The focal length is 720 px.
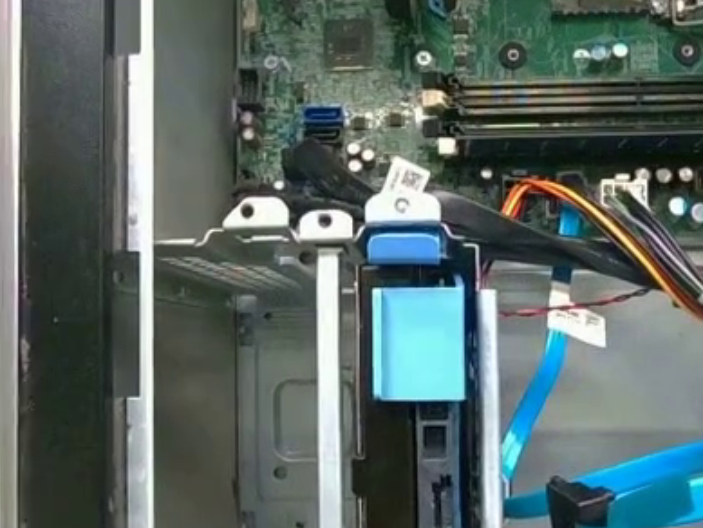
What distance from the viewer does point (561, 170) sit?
0.298 meters

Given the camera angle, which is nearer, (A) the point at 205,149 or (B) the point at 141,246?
(B) the point at 141,246

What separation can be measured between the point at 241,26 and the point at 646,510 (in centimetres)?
25.6

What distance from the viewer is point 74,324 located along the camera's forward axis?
156 mm

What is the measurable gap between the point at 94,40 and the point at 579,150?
19.3 centimetres

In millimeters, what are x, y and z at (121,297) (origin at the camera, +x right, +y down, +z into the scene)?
(-50, 8, 160)

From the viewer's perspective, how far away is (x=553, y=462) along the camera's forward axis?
306 millimetres

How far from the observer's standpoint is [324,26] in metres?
0.322

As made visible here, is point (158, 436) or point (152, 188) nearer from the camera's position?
point (152, 188)

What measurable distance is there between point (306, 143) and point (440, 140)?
0.056 metres

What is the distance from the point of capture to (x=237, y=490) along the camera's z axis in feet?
1.020

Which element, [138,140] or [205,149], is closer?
[138,140]

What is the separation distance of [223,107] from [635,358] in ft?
0.674

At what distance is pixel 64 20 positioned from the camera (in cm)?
16.4

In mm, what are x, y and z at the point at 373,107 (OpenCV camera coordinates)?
(10, -67, 316)

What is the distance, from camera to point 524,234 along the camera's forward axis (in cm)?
23.9

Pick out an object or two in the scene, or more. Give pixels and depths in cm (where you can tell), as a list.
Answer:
- blue data cable [669,481]
- disk [421,342]: 16.3 cm
- motherboard [597,38]: 30.9 cm

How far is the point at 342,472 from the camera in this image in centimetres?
16.7
